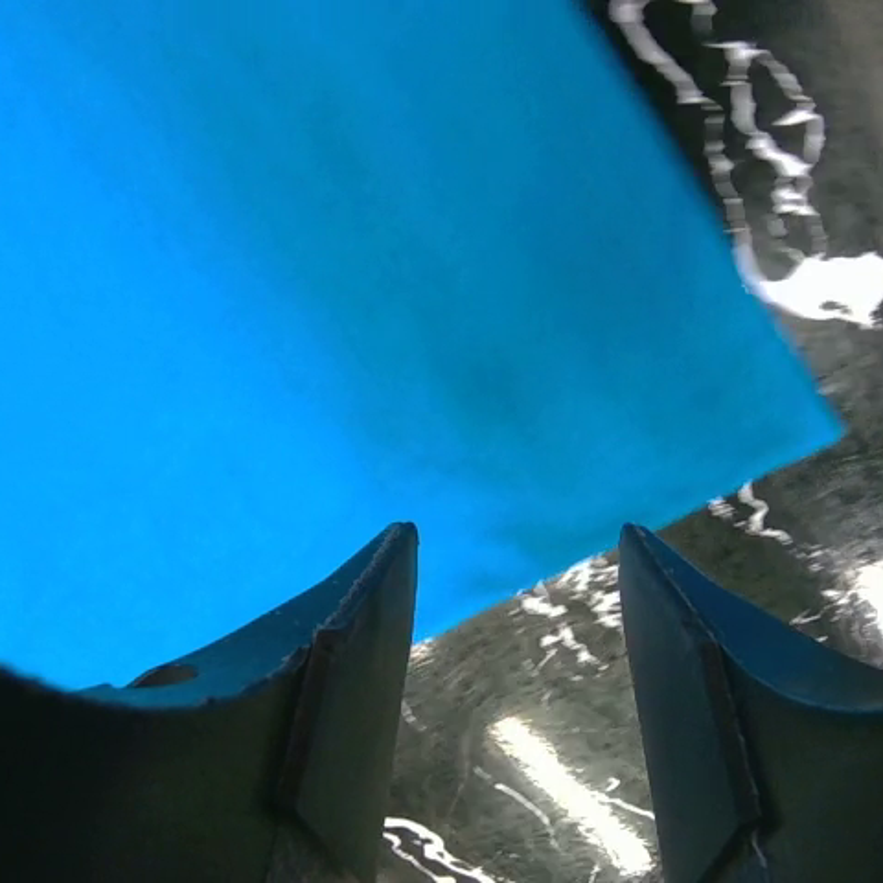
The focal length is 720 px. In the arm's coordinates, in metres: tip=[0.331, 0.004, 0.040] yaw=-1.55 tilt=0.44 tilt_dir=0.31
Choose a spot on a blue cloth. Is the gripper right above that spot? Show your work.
Blue cloth: at (298, 275)
Going straight down, the gripper lands at: (532, 479)
Gap right in the image ≈ -0.052 m
Gap up in the image ≈ 0.049 m
Image right, in the arm's axes = (cos(yaw), sin(yaw)) = (cos(-1.55), sin(-1.55)) = (0.021, -1.000)
Image up, in the arm's axes = (-sin(yaw), cos(yaw)) = (1.000, 0.021)
Move = gap right · image right + gap up · image up = -0.052 · (0.021, -1.000) + 0.049 · (1.000, 0.021) = (0.048, 0.053) m
New position = tip + move = (0.331, 0.004) + (0.048, 0.053) = (0.379, 0.057) m
Distance to move = √(0.048² + 0.053²) = 0.072 m
Lined up (within 0.02 m)? 0.072 ≥ 0.02, so no
